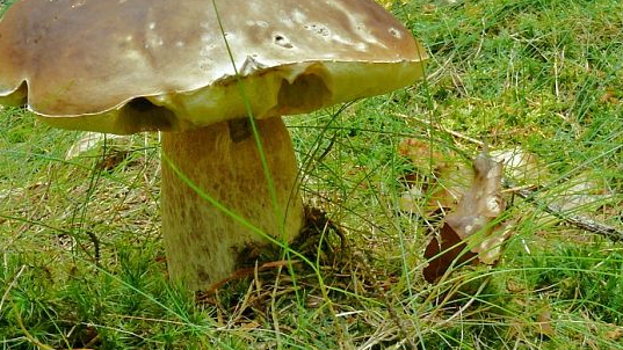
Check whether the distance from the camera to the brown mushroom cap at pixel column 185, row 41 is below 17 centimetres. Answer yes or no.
no
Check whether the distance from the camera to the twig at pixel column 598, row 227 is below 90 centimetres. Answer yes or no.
yes
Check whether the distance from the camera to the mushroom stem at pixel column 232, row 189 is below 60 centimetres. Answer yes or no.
yes
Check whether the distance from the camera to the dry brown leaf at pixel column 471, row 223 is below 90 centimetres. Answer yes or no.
yes
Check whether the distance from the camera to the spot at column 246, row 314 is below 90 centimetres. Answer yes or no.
yes
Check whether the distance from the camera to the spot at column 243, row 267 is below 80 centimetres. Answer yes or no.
yes
